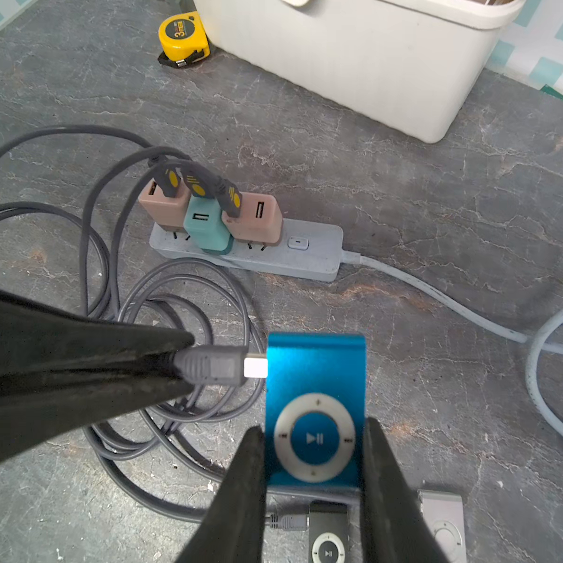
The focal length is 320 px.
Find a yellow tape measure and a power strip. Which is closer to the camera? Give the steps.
Yellow tape measure: pixel (181, 32), depth ~ 37.6 cm
Power strip: pixel (307, 254), depth ~ 27.4 cm
Compare the depths: 27.4 < 37.6
Answer: power strip
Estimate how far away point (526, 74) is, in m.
0.384
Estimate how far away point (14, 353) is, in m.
0.067
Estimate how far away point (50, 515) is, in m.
0.245
